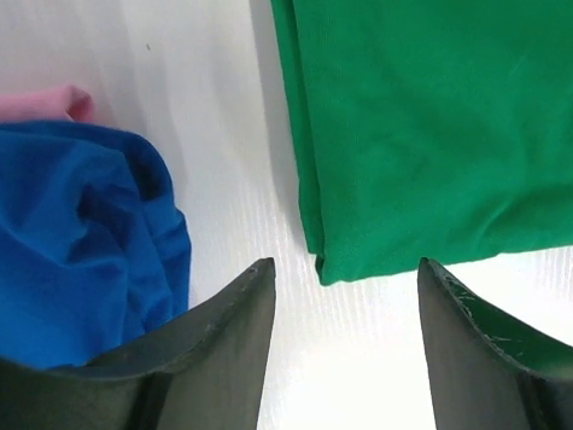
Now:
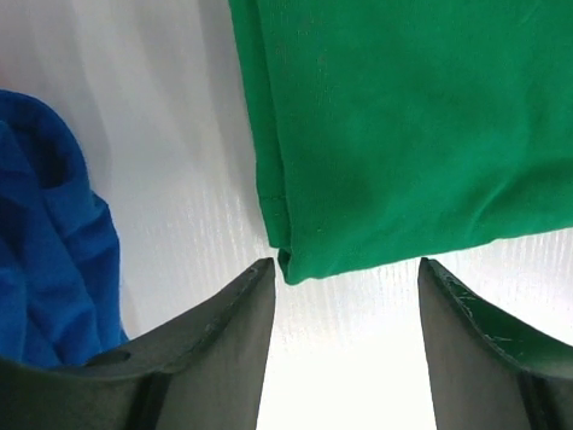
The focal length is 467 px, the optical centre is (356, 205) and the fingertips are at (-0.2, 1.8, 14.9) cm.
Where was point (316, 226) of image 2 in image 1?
[345, 235]
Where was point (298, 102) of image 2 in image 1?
[331, 138]
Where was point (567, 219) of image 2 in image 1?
[563, 236]
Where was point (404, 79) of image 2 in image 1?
[415, 119]
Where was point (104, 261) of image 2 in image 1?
[180, 260]
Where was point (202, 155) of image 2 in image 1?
[256, 178]
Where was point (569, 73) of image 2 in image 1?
[555, 112]
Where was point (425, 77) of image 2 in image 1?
[432, 118]
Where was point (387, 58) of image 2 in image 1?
[401, 103]
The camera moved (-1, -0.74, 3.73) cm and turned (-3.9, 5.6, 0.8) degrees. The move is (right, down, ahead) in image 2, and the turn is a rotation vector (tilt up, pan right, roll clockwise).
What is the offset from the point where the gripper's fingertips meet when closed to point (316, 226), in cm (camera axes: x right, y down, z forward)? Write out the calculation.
Match in image 1: (345, 235)
Lens distortion: small
With the camera's turn undone = (345, 235) rotated by (3.9, -5.6, -0.8) degrees = (299, 204)
Shift in y = 204 - 226 = -22 px
Pixels from centre = 204 - 205 = -1 px
Depth = (focal length · move down - pixels from centre · move ahead) / shift = (467 · (-0.74) - (-1) · 3.73) / (-22) = (-345.58 - (-3.73)) / (-22) = -341.85 / (-22) = 15.5 cm
Right of the camera = (x - centre x) · depth / focal length = (316 - 356) · 15.5 / 467 = -1.3 cm
Down from the camera = (y - centre y) · depth / focal length = (226 - 205) · 15.5 / 467 = 0.7 cm
Offset = (right, down, depth) - fingertips = (-1.3, 0.7, 15.5) - (-0.2, 1.8, 14.9) = (-1.1, -1.1, 0.6) cm
Would closing now pinch that exact spot? maybe
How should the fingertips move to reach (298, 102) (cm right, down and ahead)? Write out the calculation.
Match in image 1: (331, 138)
Lens distortion: small
With the camera's turn undone = (331, 138) rotated by (3.9, -5.6, -0.8) degrees = (283, 105)
Shift in x = 283 - 298 = -15 px
Pixels from centre = 283 - 356 = -73 px
Depth = (focal length · move right - pixels from centre · move ahead) / shift = (467 · (-1) - (-73) · 3.73) / (-15) = (-467 - (-272.29)) / (-15) = -194.71 / (-15) = 13.0 cm
Right of the camera = (x - centre x) · depth / focal length = (298 - 356) · 13.0 / 467 = -1.6 cm
Down from the camera = (y - centre y) · depth / focal length = (102 - 205) · 13.0 / 467 = -2.9 cm
Offset = (right, down, depth) - fingertips = (-1.6, -2.9, 13.0) - (-0.2, 1.8, 14.9) = (-1.4, -4.7, -1.9) cm
Would closing now pinch that exact spot? no
